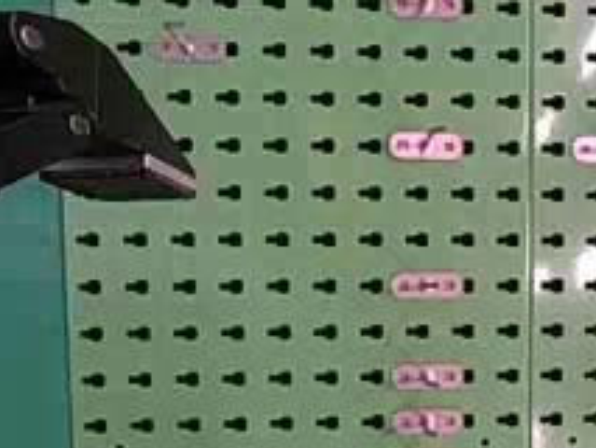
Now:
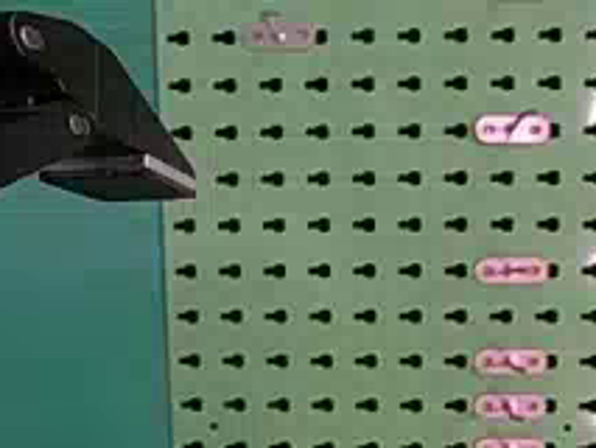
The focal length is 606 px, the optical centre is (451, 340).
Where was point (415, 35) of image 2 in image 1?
[328, 50]
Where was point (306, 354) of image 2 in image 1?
[218, 372]
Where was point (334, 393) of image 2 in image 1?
[247, 412]
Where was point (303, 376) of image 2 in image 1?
[215, 395]
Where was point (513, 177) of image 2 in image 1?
[427, 193]
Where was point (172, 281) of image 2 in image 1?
[74, 297]
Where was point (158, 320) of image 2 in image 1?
[59, 339]
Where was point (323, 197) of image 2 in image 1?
[234, 211]
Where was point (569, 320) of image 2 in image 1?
[485, 335]
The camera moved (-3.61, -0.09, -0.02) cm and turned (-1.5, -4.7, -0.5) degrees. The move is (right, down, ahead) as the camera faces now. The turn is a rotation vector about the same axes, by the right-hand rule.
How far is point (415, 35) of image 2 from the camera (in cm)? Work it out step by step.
Same point in image 1: (328, 50)
Lens distortion: small
Without the rotation = (328, 50) rotated by (1.5, 4.7, 0.5) degrees = (380, 33)
Parallax in x = 380 - 415 = -35 px
Pixels from centre = 380 - 451 = -71 px
Depth = (focal length * move right - pixels from centre * move ahead) / parallax = (606 * (-3.61) - (-71) * (-0.02)) / (-35) = (-2187.66 - 1.42) / (-35) = -2189.08 / (-35) = 62.5 cm
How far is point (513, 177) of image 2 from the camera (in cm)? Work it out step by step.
Same point in image 1: (427, 193)
Lens distortion: small
Without the rotation = (427, 193) rotated by (1.5, 4.7, 0.5) degrees = (478, 176)
Parallax in x = 478 - 513 = -35 px
Pixels from centre = 478 - 451 = 27 px
Depth = (focal length * move right - pixels from centre * move ahead) / parallax = (606 * (-3.61) - 27 * (-0.02)) / (-35) = (-2187.66 - (-0.54)) / (-35) = -2187.12 / (-35) = 62.5 cm
